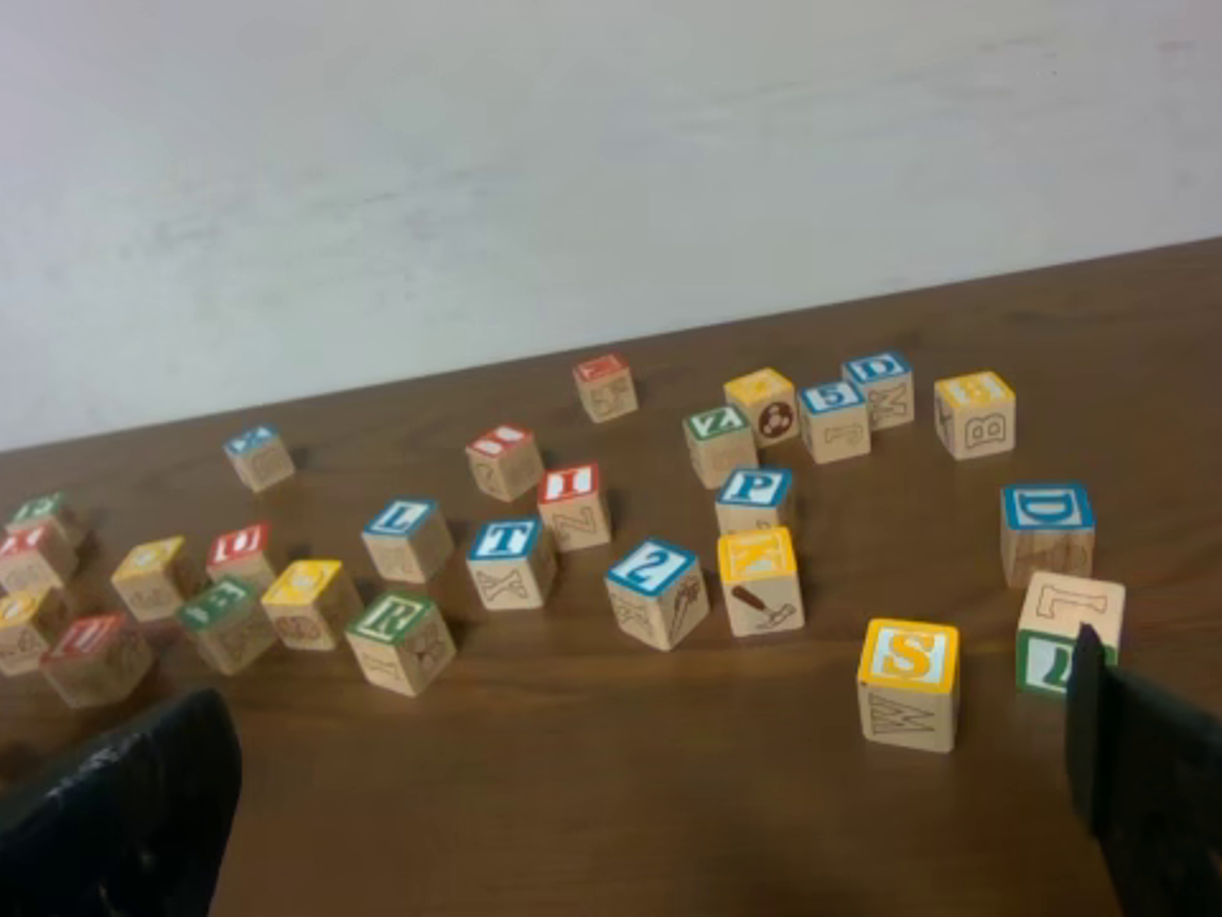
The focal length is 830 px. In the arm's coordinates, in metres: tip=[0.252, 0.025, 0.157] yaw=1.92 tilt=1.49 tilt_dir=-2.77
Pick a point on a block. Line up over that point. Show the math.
Block: at (912, 650)
Where the gripper would land: below the image
Gap right in the image ~ 0.063 m
Gap up in the image ~ 0.145 m
Image right, in the arm's axes = (cos(yaw), sin(yaw)) = (cos(1.92), sin(1.92)) = (-0.342, 0.940)
Image up, in the arm's axes = (-sin(yaw), cos(yaw)) = (-0.940, -0.342)
Move = gap right * image right + gap up * image up = 0.063 * (-0.342, 0.940) + 0.145 * (-0.940, -0.342) = (-0.158, 0.010) m
New position = tip + move = (0.252, 0.025) + (-0.158, 0.010) = (0.094, 0.035) m
Length of the move = sqrt((-0.158)**2 + 0.010**2) = 0.158 m
Lined up before moving (within 0.02 m)? 0.158 >= 0.02, so no
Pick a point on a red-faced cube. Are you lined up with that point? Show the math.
Red-faced cube: at (574, 508)
Where the gripper would land: below the image
Gap right in the image ~ -0.065 m
Gap up in the image ~ 0.274 m
Image right, in the arm's axes = (cos(yaw), sin(yaw)) = (cos(1.92), sin(1.92)) = (-0.342, 0.940)
Image up, in the arm's axes = (-sin(yaw), cos(yaw)) = (-0.940, -0.342)
Move = gap right * image right + gap up * image up = -0.065 * (-0.342, 0.940) + 0.274 * (-0.940, -0.342) = (-0.235, -0.155) m
New position = tip + move = (0.252, 0.025) + (-0.235, -0.155) = (0.017, -0.130) m
Length of the move = sqrt((-0.235)**2 + (-0.155)**2) = 0.282 m
Lined up (within 0.02 m)? 0.282 >= 0.02, so no
